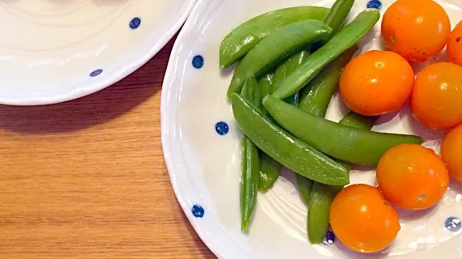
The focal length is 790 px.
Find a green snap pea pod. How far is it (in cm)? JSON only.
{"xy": [335, 134], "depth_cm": 30.2}
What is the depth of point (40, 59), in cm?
33.7
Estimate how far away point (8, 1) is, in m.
0.35
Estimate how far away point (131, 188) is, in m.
0.32
